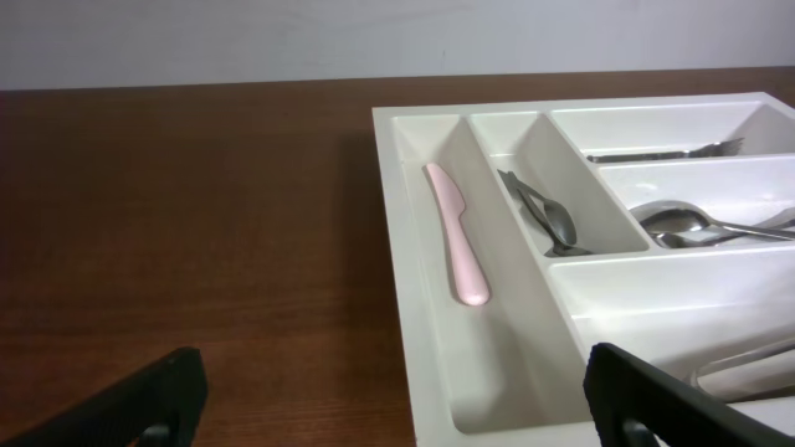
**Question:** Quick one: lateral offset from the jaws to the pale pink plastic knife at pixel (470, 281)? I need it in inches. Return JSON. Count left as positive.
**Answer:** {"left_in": -2.1}

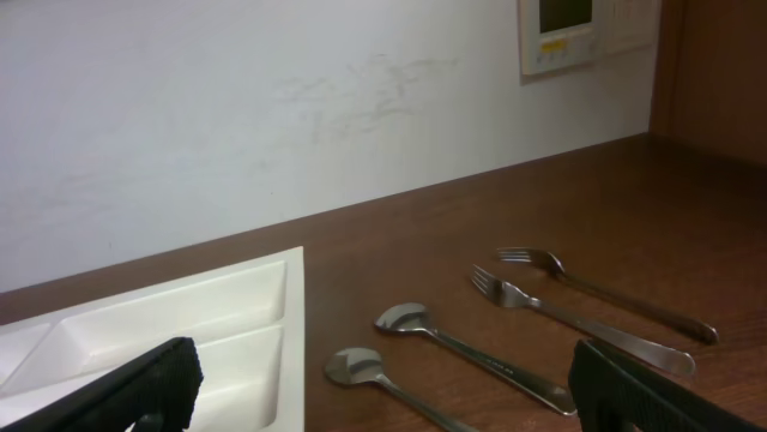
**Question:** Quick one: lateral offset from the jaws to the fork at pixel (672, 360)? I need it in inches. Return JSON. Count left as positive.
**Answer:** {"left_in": -8.2}

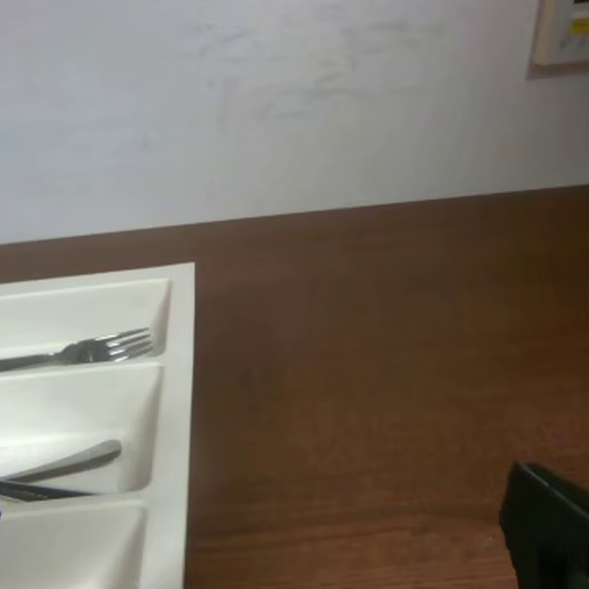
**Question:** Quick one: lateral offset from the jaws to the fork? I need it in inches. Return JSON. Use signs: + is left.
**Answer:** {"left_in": 4.2}

